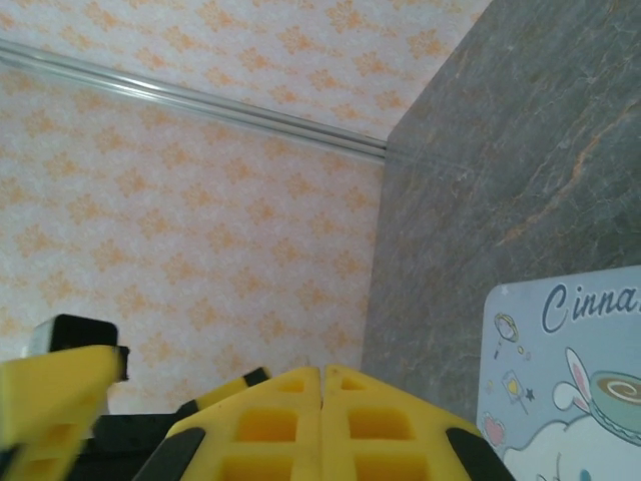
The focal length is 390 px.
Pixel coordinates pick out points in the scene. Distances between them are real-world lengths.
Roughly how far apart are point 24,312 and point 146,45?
0.491 m

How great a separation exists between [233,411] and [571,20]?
1.307 feet

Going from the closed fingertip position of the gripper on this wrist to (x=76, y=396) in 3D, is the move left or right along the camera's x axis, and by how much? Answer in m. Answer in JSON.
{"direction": "left", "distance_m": 0.086}

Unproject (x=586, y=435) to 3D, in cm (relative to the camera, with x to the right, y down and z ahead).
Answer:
(10.4, 7.8, 15.4)

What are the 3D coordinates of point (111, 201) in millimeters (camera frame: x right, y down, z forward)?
(-387, -64, 707)

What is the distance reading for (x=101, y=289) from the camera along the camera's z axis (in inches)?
26.29

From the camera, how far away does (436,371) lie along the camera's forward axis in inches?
16.49

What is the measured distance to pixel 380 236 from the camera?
69.9cm

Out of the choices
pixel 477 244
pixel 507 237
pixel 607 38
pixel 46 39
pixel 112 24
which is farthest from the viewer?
pixel 46 39

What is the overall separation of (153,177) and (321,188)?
32.3 centimetres

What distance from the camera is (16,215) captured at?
66.6 centimetres

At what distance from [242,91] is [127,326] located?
1.562ft

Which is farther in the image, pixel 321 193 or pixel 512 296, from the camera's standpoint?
pixel 321 193

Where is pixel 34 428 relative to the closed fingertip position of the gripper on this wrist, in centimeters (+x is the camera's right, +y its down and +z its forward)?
(-9.4, 2.7, 3.3)

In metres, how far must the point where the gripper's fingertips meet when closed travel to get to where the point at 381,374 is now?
0.504

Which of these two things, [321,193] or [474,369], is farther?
[321,193]

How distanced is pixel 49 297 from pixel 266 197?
0.409 meters

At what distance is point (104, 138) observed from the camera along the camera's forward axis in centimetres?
73.2

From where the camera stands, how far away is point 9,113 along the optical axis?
0.705m

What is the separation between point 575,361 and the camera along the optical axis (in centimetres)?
16.5

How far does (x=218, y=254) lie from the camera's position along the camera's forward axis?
2.387 feet

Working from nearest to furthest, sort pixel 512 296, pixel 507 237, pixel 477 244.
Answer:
pixel 512 296
pixel 507 237
pixel 477 244

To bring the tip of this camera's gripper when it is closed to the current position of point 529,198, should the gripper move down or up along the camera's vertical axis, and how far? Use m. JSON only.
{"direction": "up", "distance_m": 0.068}

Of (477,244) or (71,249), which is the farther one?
(71,249)

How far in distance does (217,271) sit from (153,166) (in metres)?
0.235

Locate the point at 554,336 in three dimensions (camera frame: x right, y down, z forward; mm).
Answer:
(106, 46, 179)

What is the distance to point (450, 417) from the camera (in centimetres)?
6.8
